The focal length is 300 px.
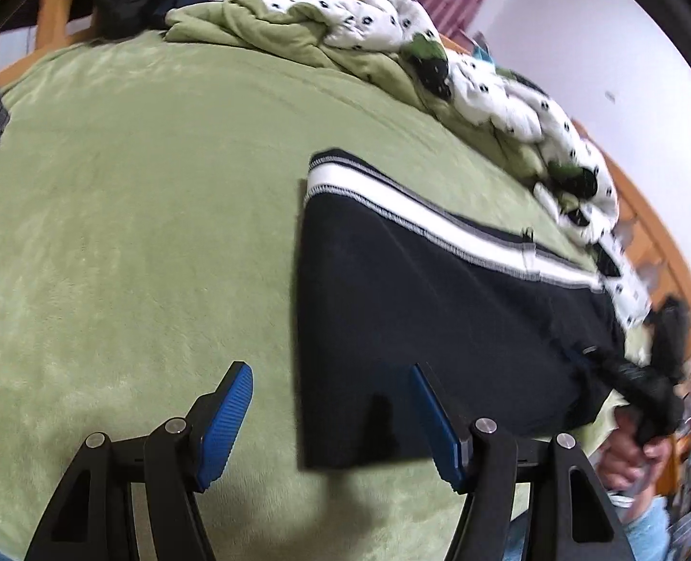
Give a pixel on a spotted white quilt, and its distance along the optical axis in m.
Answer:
[494, 88], 0.585 m

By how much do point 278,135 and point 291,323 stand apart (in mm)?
243

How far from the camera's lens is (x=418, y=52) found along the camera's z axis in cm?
58.4

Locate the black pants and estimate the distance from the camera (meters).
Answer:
(431, 323), 0.200 meters

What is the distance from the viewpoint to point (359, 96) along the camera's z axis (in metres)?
0.55

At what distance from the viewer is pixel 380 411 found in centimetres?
15.0

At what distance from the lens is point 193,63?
0.38 meters

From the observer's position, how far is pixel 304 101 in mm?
414

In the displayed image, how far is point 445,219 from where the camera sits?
10.89 inches

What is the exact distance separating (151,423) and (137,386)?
0.02 m

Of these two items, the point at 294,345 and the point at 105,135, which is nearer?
the point at 294,345

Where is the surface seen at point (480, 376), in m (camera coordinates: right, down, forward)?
(0.102, 0.071, 0.196)

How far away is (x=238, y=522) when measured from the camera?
0.325 ft

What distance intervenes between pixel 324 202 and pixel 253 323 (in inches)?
4.25

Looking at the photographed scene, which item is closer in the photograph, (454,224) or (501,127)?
(454,224)

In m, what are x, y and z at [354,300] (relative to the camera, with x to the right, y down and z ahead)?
(0.005, 0.012, 0.182)

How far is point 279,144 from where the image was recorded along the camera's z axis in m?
0.30

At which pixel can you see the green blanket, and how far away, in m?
(120, 227), 0.160 m

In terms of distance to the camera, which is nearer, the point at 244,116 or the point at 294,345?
the point at 294,345

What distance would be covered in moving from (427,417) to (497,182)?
676 mm
